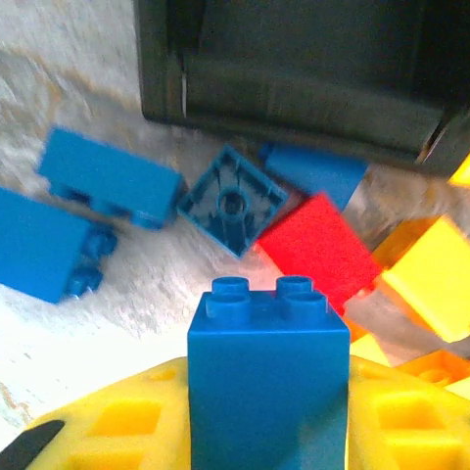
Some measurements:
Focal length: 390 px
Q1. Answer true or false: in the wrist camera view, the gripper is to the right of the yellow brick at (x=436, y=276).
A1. false

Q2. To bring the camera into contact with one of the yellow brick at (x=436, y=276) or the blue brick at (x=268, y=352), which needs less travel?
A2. the blue brick

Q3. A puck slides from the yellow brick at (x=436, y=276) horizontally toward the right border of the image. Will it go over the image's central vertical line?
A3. no

